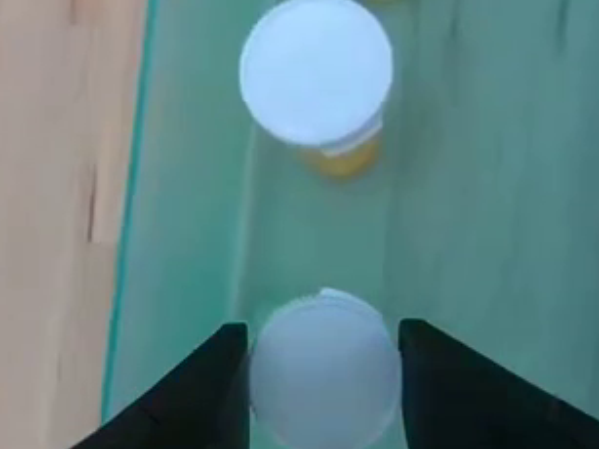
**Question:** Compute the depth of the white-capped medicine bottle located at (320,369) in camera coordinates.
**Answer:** Along the camera's viewing axis, the white-capped medicine bottle located at (320,369) is 10.5 cm out.

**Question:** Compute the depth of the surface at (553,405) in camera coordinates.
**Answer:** Along the camera's viewing axis, the surface at (553,405) is 7.4 cm out.

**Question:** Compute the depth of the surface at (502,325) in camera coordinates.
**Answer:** Along the camera's viewing axis, the surface at (502,325) is 16.4 cm out.

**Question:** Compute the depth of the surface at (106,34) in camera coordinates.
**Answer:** Along the camera's viewing axis, the surface at (106,34) is 18.0 cm out.

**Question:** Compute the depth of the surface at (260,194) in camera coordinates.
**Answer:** Along the camera's viewing axis, the surface at (260,194) is 17.2 cm out.

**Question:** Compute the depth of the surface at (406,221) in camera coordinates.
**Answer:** Along the camera's viewing axis, the surface at (406,221) is 16.8 cm out.

